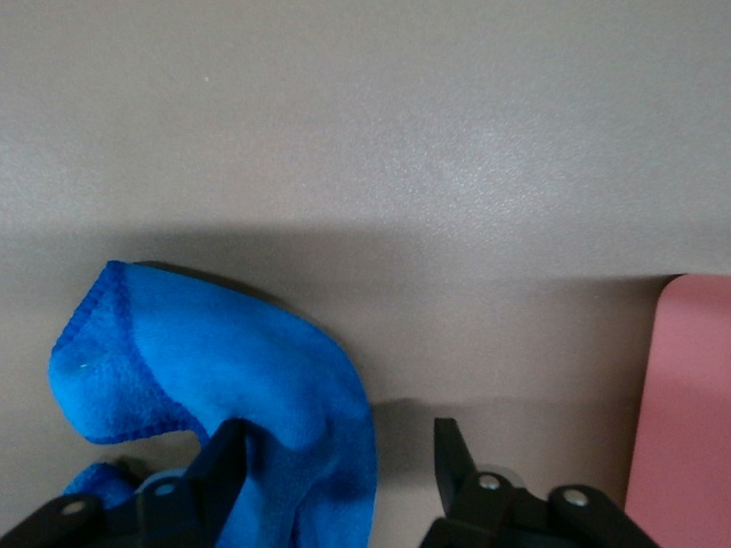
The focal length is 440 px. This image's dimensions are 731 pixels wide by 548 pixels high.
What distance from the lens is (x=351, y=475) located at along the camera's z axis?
15.4 centimetres

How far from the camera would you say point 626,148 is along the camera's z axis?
0.527 feet

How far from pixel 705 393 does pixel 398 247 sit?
10.8 cm

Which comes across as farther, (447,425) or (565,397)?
(565,397)

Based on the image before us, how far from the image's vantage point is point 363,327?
16.8cm

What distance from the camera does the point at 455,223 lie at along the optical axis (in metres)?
0.16

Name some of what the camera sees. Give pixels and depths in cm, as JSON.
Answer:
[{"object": "wad", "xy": [230, 378], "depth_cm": 14.1}]

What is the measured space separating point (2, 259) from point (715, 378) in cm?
24.5

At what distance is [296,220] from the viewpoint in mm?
162

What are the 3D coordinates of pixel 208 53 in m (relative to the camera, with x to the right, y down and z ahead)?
(-0.056, -0.078, 0.154)

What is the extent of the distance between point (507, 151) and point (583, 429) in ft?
0.37

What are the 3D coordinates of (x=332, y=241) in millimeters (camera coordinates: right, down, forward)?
(-13, -13, 163)

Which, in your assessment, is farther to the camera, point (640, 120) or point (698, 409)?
point (640, 120)

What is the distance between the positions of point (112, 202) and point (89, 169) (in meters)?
0.01

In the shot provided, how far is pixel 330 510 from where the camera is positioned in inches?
5.96

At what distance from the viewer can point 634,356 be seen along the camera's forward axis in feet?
0.56

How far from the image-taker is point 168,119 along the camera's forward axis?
157 mm
